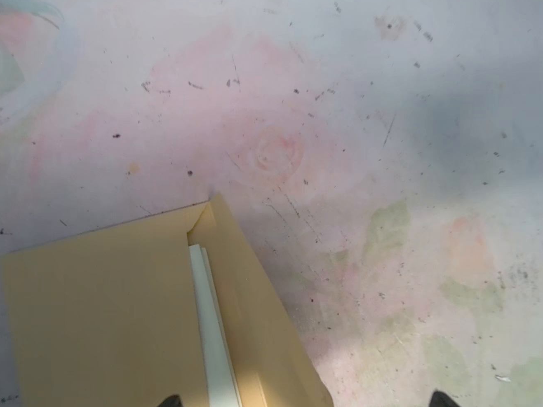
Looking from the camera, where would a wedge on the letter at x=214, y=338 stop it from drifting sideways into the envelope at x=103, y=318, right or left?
Left
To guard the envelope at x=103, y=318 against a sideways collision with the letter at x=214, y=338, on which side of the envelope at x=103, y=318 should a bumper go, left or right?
Right
